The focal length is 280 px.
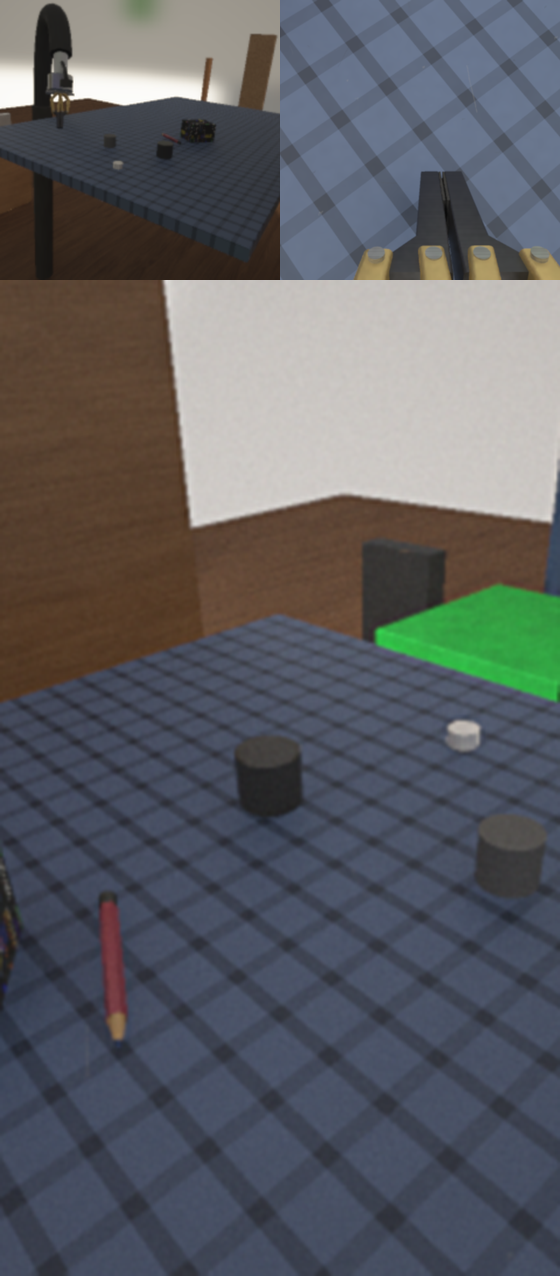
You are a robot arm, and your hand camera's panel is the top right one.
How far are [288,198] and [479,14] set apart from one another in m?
0.164

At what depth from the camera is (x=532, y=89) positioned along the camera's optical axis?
0.580ft

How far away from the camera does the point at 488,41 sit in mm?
181

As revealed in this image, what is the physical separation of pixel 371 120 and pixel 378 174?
3.2 centimetres

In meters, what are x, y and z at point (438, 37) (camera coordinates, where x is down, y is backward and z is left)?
(-0.066, -0.179, -0.012)

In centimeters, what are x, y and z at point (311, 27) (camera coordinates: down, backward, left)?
(-7.2, -17.5, 6.9)

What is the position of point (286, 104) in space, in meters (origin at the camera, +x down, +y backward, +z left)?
(-0.021, -0.164, 0.080)

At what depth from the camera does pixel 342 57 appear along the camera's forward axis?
0.172 meters

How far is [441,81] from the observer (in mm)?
174

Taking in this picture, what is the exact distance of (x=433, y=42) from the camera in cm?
17.8

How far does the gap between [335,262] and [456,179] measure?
0.086 metres

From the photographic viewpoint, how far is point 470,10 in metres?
0.184

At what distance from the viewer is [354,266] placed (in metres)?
0.150

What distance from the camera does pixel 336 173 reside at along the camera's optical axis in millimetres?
159

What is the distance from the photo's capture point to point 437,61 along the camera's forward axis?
0.577ft

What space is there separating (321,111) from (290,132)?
0.021 meters

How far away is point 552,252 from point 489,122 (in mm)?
82
